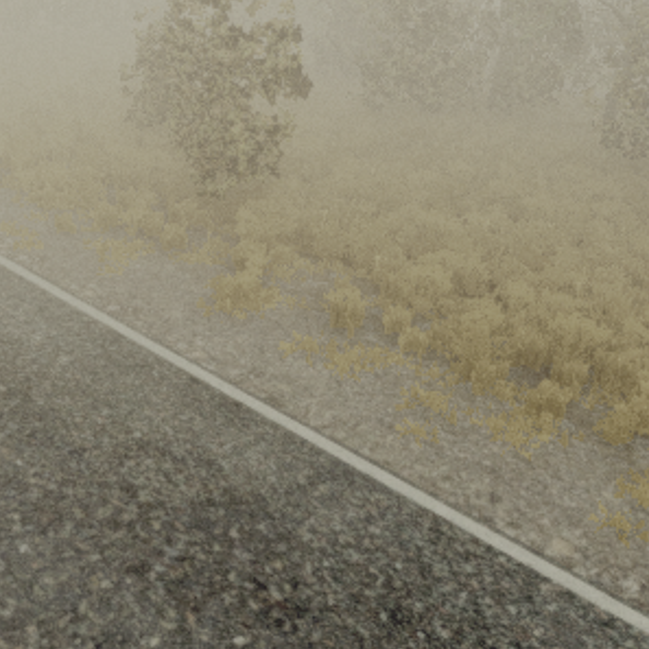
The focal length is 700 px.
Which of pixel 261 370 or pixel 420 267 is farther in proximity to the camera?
pixel 420 267

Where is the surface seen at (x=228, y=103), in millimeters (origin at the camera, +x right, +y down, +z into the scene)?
(-1609, -3636, 11156)

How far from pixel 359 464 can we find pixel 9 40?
25.1 metres

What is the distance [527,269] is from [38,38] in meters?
24.0

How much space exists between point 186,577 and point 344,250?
6.78 meters

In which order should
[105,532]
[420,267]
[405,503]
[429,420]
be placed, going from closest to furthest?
[105,532] < [405,503] < [429,420] < [420,267]

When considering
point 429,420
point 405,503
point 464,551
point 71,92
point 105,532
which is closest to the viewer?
point 105,532

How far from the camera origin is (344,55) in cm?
2249

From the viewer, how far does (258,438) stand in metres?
6.38

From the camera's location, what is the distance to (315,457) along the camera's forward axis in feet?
20.6

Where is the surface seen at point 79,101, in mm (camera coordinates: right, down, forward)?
(-6412, -5836, 17237)

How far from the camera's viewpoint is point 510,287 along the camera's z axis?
941cm

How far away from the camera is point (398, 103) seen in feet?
66.0

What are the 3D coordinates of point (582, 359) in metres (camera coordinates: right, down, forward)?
(2.87, 0.37, 8.50)

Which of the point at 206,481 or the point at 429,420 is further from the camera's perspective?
the point at 429,420

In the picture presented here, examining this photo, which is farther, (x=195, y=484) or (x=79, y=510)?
(x=195, y=484)

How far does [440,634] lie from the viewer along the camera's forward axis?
15.9 feet

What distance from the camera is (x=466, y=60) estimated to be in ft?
62.7

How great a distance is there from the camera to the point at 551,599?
5327 mm

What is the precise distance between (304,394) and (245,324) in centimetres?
154

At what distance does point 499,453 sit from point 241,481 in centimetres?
262

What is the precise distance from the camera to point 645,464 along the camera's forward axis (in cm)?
721

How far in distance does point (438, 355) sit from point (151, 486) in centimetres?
401
